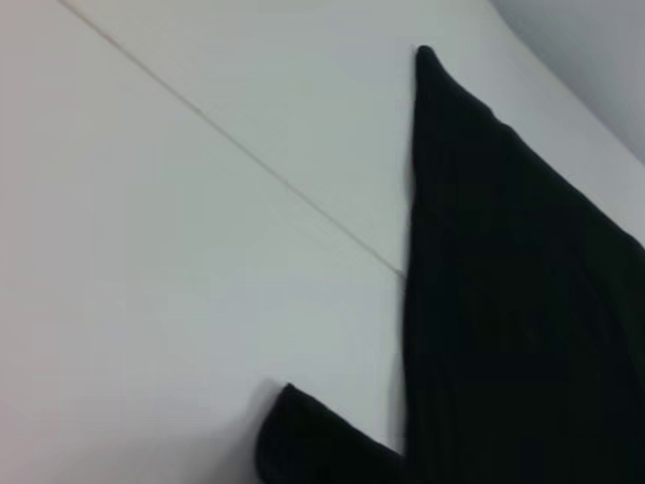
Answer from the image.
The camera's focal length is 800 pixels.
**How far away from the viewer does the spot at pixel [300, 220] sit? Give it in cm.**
about 39.4 cm

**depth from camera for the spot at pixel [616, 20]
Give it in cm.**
about 95.4 cm

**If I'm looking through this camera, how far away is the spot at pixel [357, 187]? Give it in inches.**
about 18.0 in

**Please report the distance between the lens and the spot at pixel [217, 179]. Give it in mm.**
about 363 mm

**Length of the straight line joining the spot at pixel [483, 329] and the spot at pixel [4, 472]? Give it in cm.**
about 30.5 cm

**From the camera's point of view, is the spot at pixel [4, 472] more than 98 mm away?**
yes

